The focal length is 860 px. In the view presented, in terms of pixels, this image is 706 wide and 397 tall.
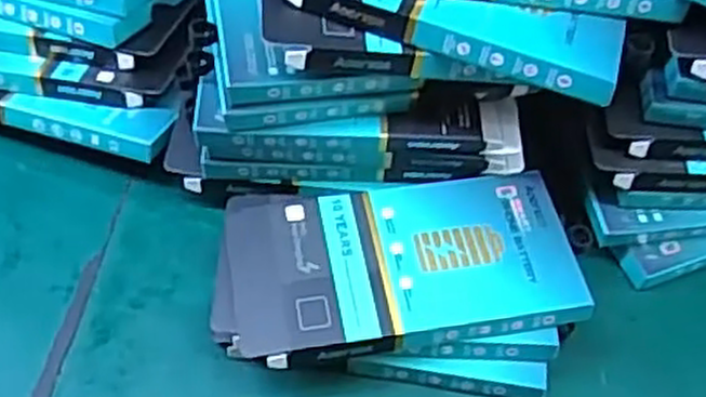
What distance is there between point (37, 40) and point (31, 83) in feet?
0.075

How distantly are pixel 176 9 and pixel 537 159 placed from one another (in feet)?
0.696

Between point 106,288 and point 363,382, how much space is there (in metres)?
0.131

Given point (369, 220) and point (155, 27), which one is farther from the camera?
point (155, 27)

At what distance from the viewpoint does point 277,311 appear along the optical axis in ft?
1.190

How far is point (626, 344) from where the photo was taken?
0.400 meters

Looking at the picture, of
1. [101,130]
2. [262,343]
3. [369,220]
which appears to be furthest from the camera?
[101,130]

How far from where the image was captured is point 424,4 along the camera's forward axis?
0.358m

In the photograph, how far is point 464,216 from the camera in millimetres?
394

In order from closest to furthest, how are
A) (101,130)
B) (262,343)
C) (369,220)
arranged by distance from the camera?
(262,343)
(369,220)
(101,130)

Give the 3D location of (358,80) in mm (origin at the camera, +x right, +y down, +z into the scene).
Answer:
(2, -52, 378)

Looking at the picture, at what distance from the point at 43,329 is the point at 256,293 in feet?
0.346

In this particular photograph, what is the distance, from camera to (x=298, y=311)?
1.190 ft

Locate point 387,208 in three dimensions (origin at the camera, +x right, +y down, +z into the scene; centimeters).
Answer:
(1.6, 0.4, 39.3)

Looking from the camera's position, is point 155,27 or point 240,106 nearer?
point 240,106

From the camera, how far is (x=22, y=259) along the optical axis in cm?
41.5

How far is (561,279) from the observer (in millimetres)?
376

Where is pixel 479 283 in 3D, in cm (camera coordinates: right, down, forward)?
(5.5, 3.7, 37.3)

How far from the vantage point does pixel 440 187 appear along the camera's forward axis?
0.404 m

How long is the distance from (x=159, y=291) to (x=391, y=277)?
116 mm

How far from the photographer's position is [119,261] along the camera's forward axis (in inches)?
16.48

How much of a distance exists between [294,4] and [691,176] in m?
0.201
